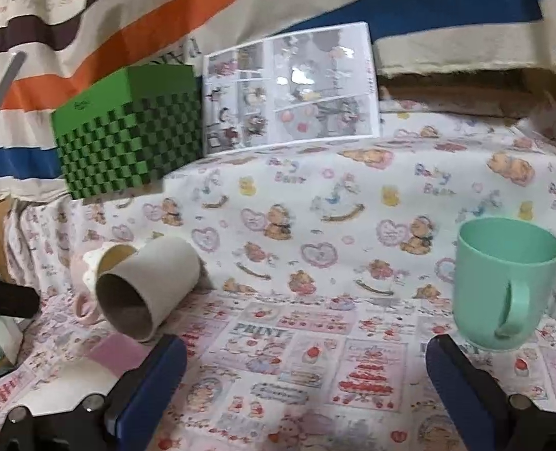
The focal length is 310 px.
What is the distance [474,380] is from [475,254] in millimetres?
141

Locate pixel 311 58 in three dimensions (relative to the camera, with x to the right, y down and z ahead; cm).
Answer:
(3.7, -20.8, 34.4)

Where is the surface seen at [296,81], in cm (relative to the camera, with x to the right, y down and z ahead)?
(1.9, -17.6, 35.2)

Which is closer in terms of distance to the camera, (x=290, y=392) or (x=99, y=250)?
(x=290, y=392)

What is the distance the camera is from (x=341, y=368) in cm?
21.6

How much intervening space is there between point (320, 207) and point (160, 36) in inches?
13.63

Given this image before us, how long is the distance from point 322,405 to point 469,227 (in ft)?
0.603

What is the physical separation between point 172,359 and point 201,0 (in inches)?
18.10

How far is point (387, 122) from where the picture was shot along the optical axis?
32.7 centimetres

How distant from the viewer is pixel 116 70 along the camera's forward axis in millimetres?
380

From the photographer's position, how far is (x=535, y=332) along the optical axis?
19.2 cm

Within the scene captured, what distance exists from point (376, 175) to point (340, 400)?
6.99 inches

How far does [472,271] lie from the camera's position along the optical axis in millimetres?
187

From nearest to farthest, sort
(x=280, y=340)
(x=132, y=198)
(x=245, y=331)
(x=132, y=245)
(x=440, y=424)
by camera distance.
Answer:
(x=440, y=424)
(x=280, y=340)
(x=245, y=331)
(x=132, y=198)
(x=132, y=245)

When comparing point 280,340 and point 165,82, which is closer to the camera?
point 280,340

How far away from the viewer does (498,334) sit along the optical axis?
0.173 metres

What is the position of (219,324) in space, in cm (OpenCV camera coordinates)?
(-6.0, 9.8, 29.8)

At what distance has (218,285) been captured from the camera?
36.1 cm

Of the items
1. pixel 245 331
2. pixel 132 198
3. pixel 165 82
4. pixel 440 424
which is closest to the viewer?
pixel 440 424

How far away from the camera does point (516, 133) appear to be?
0.796ft

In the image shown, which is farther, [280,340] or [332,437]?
[280,340]

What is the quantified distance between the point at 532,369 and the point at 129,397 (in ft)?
0.846

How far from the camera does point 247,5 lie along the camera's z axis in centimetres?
33.8
